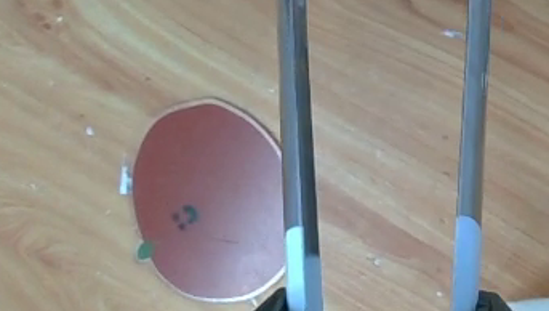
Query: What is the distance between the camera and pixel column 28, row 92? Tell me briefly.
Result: Close to 34.7 centimeters.
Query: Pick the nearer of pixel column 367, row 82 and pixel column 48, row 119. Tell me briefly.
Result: Pixel column 367, row 82 is the nearer one.
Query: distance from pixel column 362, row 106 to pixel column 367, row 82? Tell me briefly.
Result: The distance is about 1.0 centimeters.
